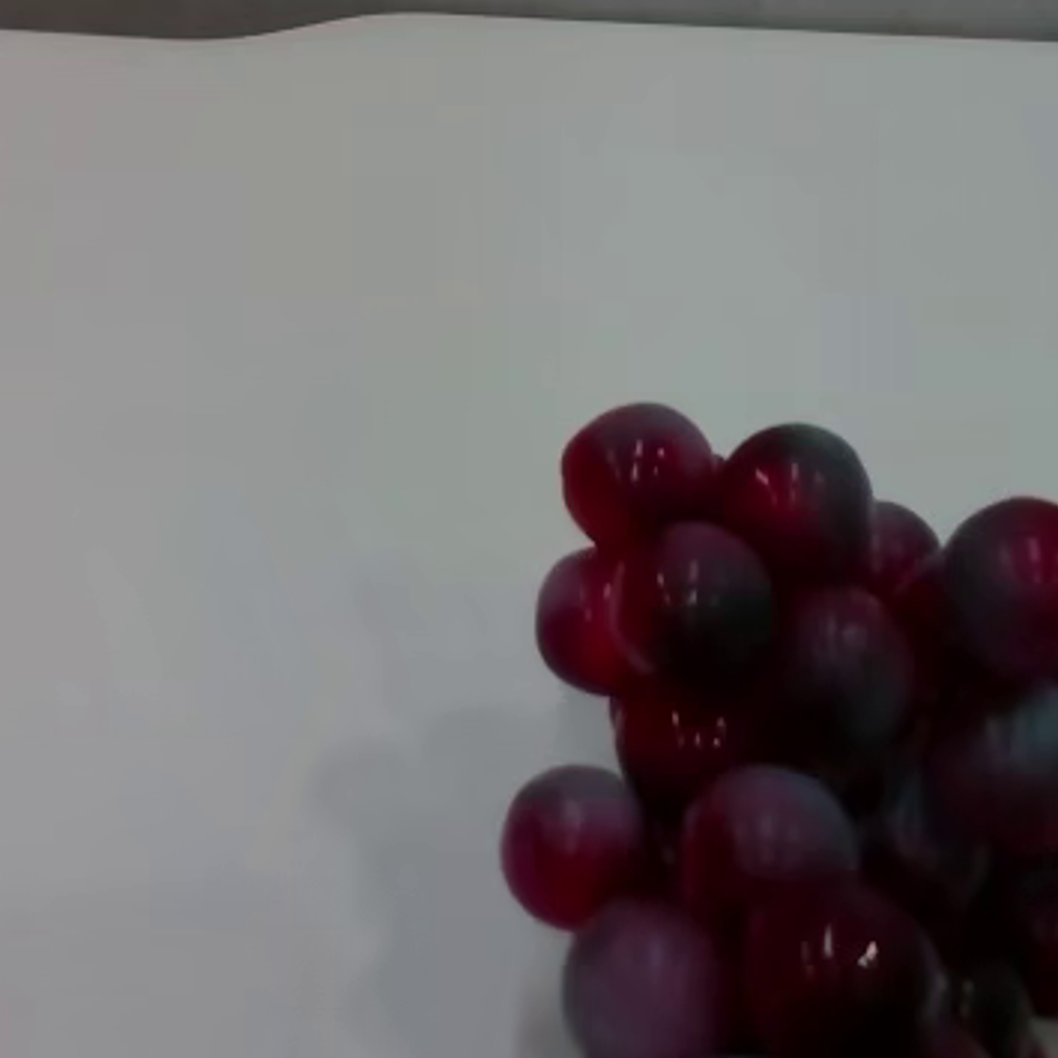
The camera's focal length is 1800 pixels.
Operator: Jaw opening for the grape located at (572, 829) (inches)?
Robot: Around 0.7 in, I'd say.
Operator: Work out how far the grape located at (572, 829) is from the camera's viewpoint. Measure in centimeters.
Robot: 22.1 cm.
